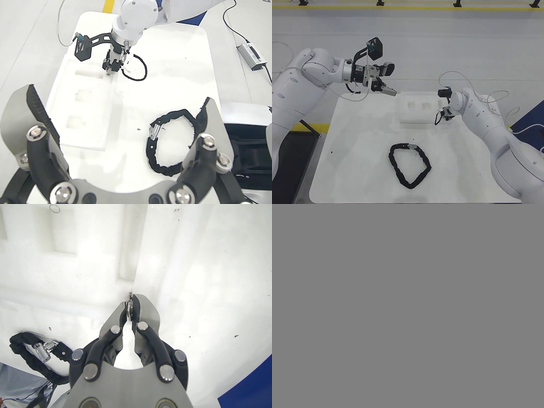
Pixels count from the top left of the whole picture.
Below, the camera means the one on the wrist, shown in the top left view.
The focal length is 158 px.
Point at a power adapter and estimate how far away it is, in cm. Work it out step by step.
Position in the image: (252, 56)
Endpoints: (243, 43), (261, 69)
Span in pixels = sqrt((261 - 243)**2 + (69 - 43)**2) = 32 px
Actual span ~ 29.3 cm
Distance = focal length * actual span / span in pixels = 158 * 29.3 / 32 = 144.7 cm
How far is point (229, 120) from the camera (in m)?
0.81
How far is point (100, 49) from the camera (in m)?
0.64
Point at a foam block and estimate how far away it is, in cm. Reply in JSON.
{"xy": [87, 111], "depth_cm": 48.2}
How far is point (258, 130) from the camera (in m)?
0.81
